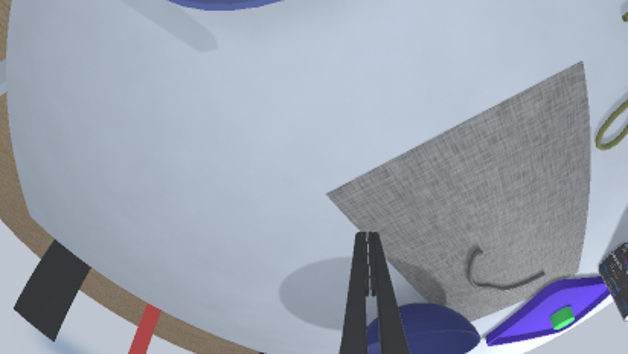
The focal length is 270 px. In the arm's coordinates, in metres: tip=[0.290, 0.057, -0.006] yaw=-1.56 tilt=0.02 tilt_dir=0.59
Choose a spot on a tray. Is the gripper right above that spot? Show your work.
Tray: at (543, 296)
Where the gripper would land: (362, 165)
Error right in the image: about 0.281 m
Error up in the image: about -0.215 m
Image right, in the arm's axes = (cos(yaw), sin(yaw)) = (cos(-1.56), sin(-1.56)) = (0.011, -1.000)
Image up, in the arm's axes = (-sin(yaw), cos(yaw)) = (1.000, 0.011)
Move = error right * image right + error up * image up = 0.281 * (0.011, -1.000) + (-0.215) * (1.000, 0.011) = (-0.212, -0.283) m
New position = tip + move = (0.290, 0.057) + (-0.212, -0.283) = (0.078, -0.226) m
Length of the move = sqrt((-0.212)^2 + (-0.283)^2) = 0.354 m
Lined up (within 0.02 m)? 0.354 >= 0.02, so no
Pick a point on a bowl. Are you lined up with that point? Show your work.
Bowl: at (429, 344)
Where the gripper would land: (362, 165)
Error right in the image: about 0.111 m
Error up in the image: about -0.292 m
Image right, in the arm's axes = (cos(yaw), sin(yaw)) = (cos(-1.56), sin(-1.56)) = (0.011, -1.000)
Image up, in the arm's axes = (-sin(yaw), cos(yaw)) = (1.000, 0.011)
Move = error right * image right + error up * image up = 0.111 * (0.011, -1.000) + (-0.292) * (1.000, 0.011) = (-0.291, -0.114) m
New position = tip + move = (0.290, 0.057) + (-0.291, -0.114) = (-0.001, -0.057) m
Length of the move = sqrt((-0.291)^2 + (-0.114)^2) = 0.313 m
Lined up (within 0.02 m)? 0.313 >= 0.02, so no
